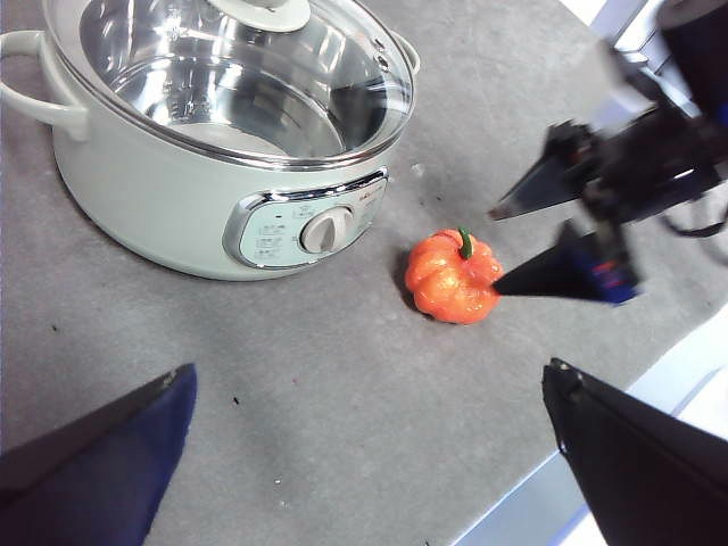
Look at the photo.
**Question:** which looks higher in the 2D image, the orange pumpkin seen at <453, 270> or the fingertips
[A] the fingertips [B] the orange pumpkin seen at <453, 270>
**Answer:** [B]

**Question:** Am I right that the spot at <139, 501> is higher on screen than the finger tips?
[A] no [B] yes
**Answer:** [A]

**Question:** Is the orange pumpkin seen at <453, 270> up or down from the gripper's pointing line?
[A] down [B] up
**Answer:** [A]

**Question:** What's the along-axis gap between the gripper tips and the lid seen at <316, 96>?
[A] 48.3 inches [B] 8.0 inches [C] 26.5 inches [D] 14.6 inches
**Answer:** [D]

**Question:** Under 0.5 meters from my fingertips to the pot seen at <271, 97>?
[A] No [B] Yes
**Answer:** [B]

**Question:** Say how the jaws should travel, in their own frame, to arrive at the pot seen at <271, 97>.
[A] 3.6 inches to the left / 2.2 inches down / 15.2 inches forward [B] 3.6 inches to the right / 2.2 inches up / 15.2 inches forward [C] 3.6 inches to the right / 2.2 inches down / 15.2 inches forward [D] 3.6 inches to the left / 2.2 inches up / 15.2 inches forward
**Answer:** [D]

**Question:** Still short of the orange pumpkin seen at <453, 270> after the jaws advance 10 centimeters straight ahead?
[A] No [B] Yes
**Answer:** [B]

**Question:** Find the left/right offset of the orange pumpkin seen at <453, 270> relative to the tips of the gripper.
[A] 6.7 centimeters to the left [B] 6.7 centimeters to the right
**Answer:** [B]

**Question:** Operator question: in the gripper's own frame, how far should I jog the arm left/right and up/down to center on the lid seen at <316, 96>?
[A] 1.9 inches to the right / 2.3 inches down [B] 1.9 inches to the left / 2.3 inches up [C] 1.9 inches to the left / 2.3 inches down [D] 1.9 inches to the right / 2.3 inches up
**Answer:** [B]

